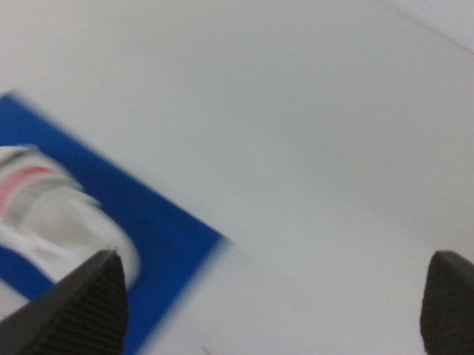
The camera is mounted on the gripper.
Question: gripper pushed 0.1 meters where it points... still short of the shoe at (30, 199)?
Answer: Yes.

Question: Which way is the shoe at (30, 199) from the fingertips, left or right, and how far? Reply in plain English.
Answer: Measured left/right from the fingertips, the shoe at (30, 199) sits 0.144 meters to the left.

